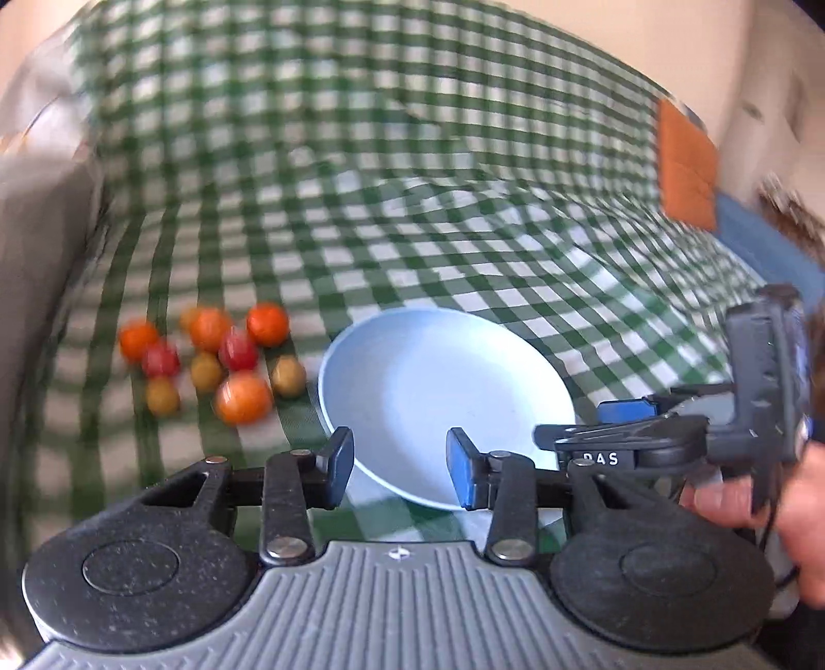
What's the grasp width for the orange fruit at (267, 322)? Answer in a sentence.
The real-world width of the orange fruit at (267, 322) is close to 3.7 centimetres.
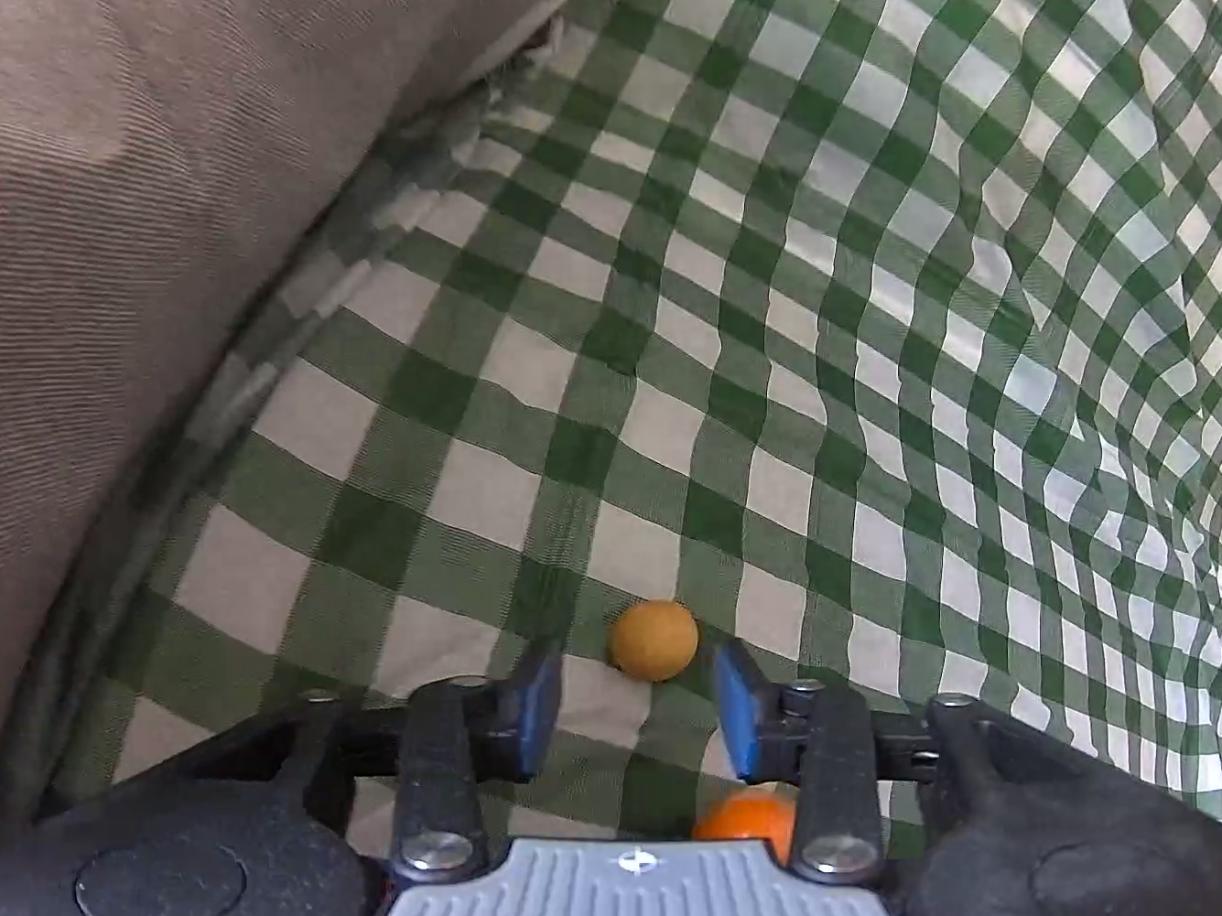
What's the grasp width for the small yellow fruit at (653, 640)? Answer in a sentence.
The real-world width of the small yellow fruit at (653, 640) is close to 2.8 centimetres.
